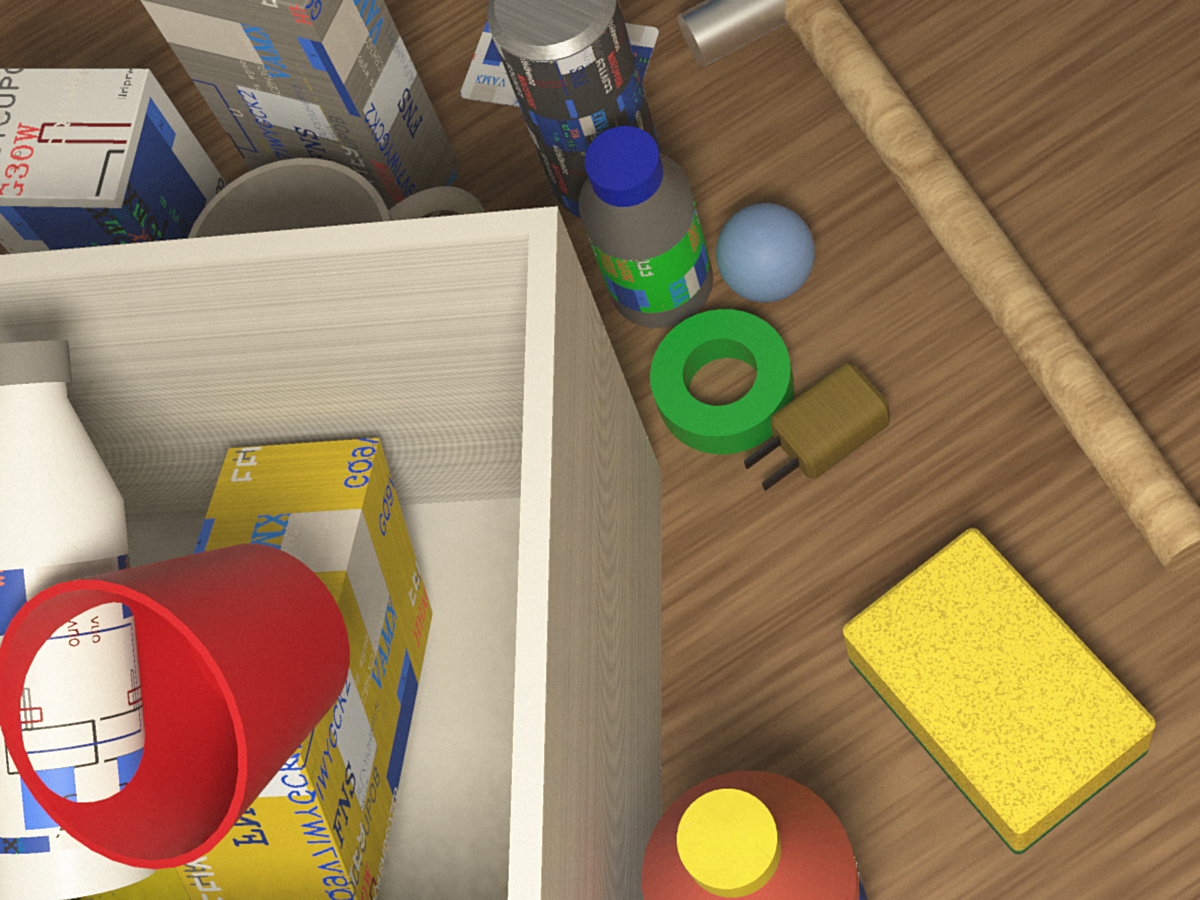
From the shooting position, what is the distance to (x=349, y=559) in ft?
2.305

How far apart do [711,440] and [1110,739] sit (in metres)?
0.207

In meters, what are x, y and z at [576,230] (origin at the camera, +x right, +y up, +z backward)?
(-0.011, 0.100, -0.883)

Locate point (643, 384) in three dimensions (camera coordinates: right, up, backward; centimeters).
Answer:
(1.9, 2.9, -84.5)

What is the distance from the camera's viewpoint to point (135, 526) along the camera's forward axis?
33.82 inches

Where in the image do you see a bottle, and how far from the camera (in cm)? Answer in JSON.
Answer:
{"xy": [750, 844], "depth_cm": 57.3}

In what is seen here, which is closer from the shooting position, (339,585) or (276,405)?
(339,585)

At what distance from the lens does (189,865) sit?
678 mm

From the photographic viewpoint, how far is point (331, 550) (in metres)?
0.707

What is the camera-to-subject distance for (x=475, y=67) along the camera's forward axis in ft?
3.051

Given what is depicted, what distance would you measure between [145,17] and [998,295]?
0.462m

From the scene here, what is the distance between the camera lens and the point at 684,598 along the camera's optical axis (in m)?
0.801

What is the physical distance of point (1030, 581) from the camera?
0.777 metres

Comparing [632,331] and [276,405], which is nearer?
[276,405]

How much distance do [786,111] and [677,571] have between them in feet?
0.750

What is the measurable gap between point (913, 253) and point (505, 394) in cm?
21.5

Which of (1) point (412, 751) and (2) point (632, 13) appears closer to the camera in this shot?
(1) point (412, 751)

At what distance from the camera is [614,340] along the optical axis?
856 millimetres
